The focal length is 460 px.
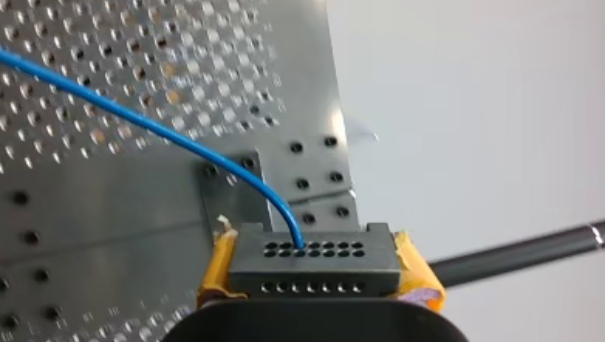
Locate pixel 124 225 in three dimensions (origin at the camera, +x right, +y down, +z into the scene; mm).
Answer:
(-139, 42, 366)

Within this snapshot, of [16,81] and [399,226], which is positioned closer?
[16,81]

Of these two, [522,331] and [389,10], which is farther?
[522,331]

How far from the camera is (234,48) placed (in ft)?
1.21

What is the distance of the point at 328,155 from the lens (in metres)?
0.39

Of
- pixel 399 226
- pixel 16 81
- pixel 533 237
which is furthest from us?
pixel 533 237

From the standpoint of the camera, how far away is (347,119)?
0.41 meters

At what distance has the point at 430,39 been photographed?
0.43 meters

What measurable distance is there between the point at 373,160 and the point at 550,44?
0.20 metres

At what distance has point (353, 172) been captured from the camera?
43.5 cm

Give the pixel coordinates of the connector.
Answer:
(314, 257)

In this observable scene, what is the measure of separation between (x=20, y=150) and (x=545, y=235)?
1.601 feet

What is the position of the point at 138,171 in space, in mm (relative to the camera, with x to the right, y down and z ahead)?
(-127, 0, 364)

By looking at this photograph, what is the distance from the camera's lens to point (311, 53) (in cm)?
38.0

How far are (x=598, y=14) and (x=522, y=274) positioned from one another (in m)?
0.27

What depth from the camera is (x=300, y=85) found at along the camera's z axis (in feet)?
1.25

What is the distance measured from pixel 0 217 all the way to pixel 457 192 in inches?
15.53

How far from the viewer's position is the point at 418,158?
44.9cm
